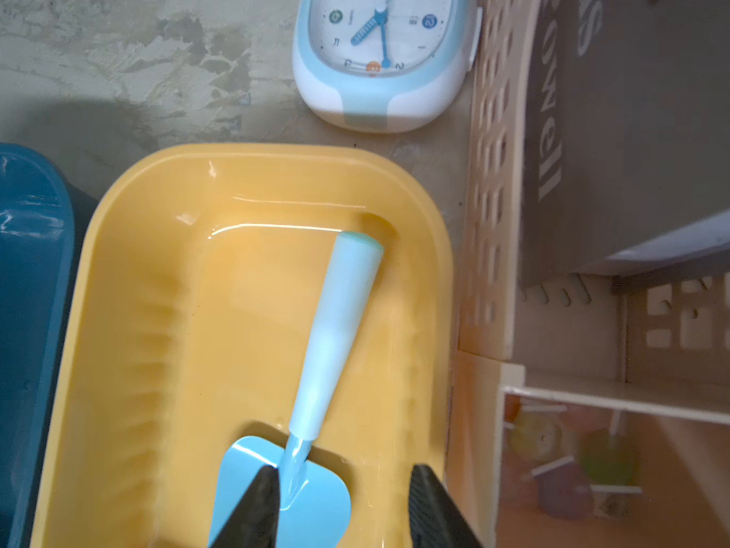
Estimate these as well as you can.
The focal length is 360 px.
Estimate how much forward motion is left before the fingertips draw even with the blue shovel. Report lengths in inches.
2.4
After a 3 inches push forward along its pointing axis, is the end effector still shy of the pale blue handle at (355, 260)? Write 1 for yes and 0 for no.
1
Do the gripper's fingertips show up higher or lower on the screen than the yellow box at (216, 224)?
lower
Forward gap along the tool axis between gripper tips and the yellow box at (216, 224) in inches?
5.8
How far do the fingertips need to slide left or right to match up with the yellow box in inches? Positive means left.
+3.1
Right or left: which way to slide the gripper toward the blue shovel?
left
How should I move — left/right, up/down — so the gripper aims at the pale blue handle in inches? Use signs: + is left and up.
(-0.2, +0.8)
